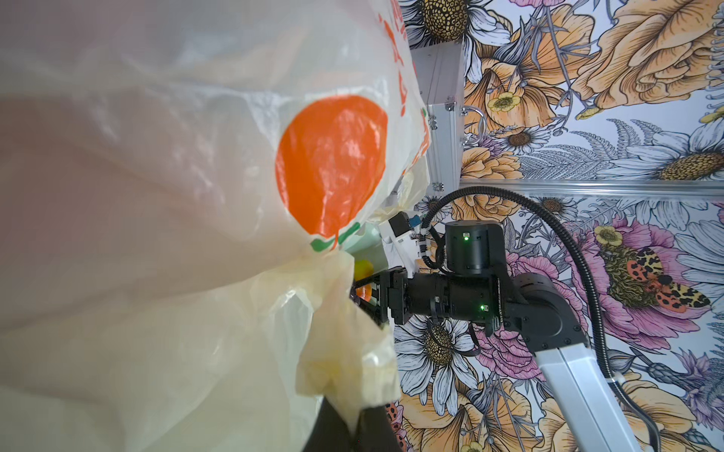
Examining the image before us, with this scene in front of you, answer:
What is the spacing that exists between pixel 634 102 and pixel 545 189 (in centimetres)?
31.6

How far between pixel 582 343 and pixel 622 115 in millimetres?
577

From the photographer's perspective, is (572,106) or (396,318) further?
(572,106)

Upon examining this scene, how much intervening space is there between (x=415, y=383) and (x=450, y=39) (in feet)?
2.79

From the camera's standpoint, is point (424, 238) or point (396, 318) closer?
point (396, 318)

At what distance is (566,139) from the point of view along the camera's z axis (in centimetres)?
66.5

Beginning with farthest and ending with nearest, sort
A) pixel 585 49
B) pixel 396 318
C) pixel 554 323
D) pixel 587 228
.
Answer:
pixel 587 228
pixel 585 49
pixel 396 318
pixel 554 323

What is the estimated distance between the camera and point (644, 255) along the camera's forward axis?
2.254ft

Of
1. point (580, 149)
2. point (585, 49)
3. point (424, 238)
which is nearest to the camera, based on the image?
point (424, 238)

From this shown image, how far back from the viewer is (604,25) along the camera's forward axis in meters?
0.44

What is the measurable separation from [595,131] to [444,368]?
71.4cm

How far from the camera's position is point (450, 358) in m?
0.77

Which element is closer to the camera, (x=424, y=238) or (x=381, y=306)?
(x=381, y=306)

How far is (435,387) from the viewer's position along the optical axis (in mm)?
752

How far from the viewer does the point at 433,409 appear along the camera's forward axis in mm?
735

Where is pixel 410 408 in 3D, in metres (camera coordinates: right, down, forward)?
(0.173, 0.532, 0.756)

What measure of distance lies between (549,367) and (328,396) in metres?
0.34

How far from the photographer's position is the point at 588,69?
1.645 ft

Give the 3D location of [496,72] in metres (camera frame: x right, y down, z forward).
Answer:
(0.310, -0.293, 0.546)

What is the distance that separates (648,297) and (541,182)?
0.38m

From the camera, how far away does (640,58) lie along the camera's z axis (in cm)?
46.6

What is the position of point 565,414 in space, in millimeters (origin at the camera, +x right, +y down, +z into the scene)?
(246, 212, 293)

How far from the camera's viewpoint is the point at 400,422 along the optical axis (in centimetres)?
75.4
